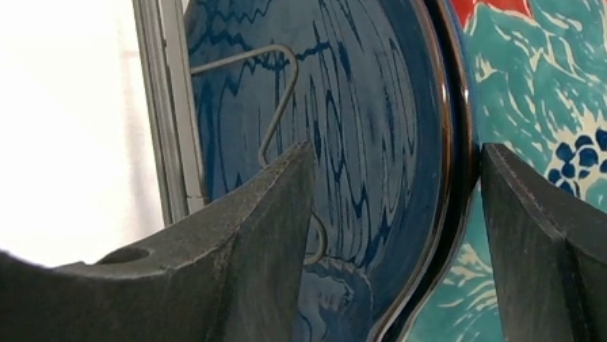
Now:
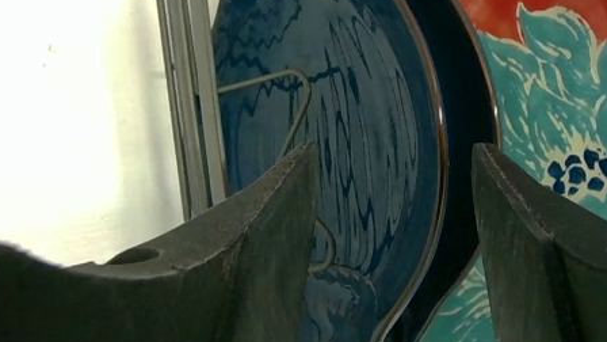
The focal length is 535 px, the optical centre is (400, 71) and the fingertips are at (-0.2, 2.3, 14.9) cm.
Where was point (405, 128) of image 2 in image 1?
[403, 107]
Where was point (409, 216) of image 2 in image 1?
[407, 205]
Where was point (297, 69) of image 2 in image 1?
[283, 45]
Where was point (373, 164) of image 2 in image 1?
[367, 148]
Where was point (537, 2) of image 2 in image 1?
out of view
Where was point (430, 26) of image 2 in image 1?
out of view
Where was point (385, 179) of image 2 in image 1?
[380, 165]
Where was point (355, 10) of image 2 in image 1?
out of view
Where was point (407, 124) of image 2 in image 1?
[405, 104]
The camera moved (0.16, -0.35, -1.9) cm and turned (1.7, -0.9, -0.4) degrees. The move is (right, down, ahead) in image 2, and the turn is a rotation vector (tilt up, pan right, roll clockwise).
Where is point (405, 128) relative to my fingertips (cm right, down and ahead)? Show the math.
In image 1: (403, 107)
Lens distortion: small
Corrected for the turn = (403, 107) rotated by (-1.7, 0.9, 0.4) degrees = (411, 123)
Disparity in x = 411 - 405 = 6 px, too small to triangulate
Depth ≈ 17.5 cm
Right of the camera = (x - centre x) · depth / focal length = (405 - 400) · 17.5 / 535 = 0.2 cm
Down from the camera = (y - centre y) · depth / focal length = (128 - 71) · 17.5 / 535 = 1.9 cm
Offset = (right, down, depth) - fingertips = (0.2, 1.9, 17.5) - (-0.2, 2.3, 14.9) = (0.4, -0.4, 2.6) cm
Between the fingers? no
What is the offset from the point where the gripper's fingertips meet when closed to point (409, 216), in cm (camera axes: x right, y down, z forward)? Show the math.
In image 1: (407, 205)
Lens distortion: small
Corrected for the turn = (407, 205) rotated by (-1.7, 0.9, 0.4) degrees = (414, 222)
Disparity in y = 222 - 216 = 6 px, too small to triangulate
Depth ≈ 17.4 cm
Right of the camera = (x - centre x) · depth / focal length = (409 - 400) · 17.4 / 535 = 0.3 cm
Down from the camera = (y - centre y) · depth / focal length = (216 - 71) · 17.4 / 535 = 4.7 cm
Offset = (right, down, depth) - fingertips = (0.3, 4.7, 17.4) - (-0.2, 2.3, 14.9) = (0.5, 2.4, 2.5) cm
Between the fingers? no
